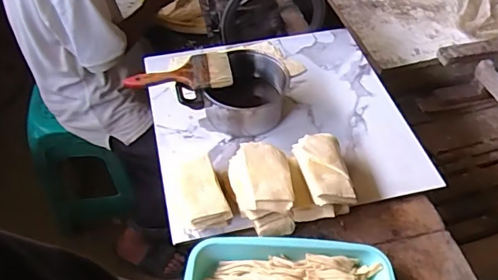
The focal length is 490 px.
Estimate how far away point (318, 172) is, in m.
0.797
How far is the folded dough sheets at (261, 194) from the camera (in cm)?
81.1
